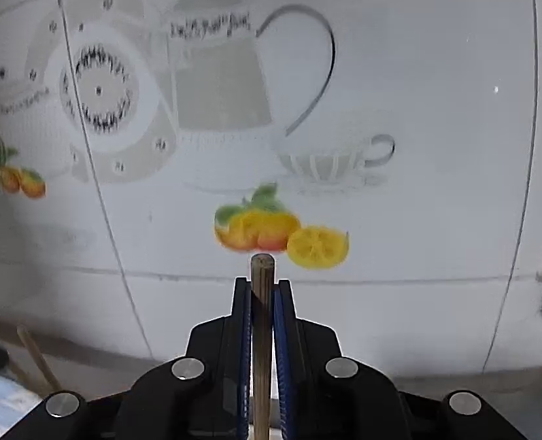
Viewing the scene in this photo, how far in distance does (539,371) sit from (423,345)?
133 mm

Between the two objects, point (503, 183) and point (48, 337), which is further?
point (48, 337)

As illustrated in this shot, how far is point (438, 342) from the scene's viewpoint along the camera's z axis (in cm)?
31.5

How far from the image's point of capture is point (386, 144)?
249 mm

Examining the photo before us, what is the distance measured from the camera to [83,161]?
299mm

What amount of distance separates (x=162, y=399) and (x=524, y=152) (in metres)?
0.262

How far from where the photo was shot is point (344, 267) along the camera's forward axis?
0.975 feet

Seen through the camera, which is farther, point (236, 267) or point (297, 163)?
point (236, 267)

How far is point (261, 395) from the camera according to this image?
0.411ft

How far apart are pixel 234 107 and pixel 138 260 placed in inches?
6.38

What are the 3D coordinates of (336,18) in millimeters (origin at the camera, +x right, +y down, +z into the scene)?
(40, -120, 218)

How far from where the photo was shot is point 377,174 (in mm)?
259

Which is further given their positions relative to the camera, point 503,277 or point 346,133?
point 503,277

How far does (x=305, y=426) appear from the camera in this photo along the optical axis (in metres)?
0.068

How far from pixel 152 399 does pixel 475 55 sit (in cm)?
24.6

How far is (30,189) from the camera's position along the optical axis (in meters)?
0.325

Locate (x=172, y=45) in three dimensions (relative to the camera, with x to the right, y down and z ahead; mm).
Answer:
(-65, -115, 244)
